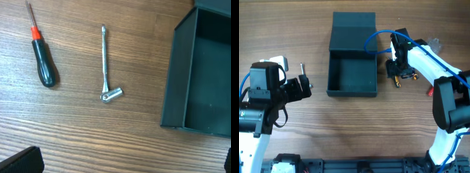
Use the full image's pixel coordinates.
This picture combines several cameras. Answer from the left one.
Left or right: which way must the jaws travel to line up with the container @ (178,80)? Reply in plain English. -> With respect to the fingers, the container @ (178,80) is located on the right.
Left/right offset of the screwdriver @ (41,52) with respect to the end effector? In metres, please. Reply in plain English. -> Seen from the wrist camera, the screwdriver @ (41,52) is offset from the fingertips by 0.141 m left.
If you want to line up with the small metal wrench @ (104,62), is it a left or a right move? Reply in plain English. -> Relative to the gripper, the small metal wrench @ (104,62) is on the left.
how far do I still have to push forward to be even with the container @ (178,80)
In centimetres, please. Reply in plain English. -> The approach depth from the fingertips to the container @ (178,80) is about 19.7 cm.
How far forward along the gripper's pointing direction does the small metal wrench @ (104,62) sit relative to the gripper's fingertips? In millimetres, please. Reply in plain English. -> The fingertips would draw level with the small metal wrench @ (104,62) after a forward move of 234 mm.
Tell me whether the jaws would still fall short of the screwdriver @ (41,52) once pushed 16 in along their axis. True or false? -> False
